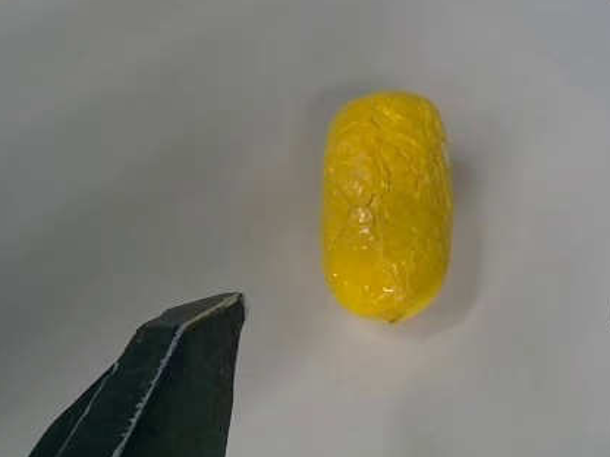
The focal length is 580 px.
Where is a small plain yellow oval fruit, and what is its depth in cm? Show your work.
Pixel: (384, 205)
Edge pixels: (382, 321), (392, 93)
Size in the image = √((392 − 382)² + (321 − 93)²) = 228 px
Real size ≈ 7.8 cm
Depth = focal length × real size ÷ size in the image = 580 × 7.8 ÷ 228 = 19.8 cm
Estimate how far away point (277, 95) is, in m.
0.234
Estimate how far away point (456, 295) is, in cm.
21.5
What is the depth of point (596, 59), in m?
0.279
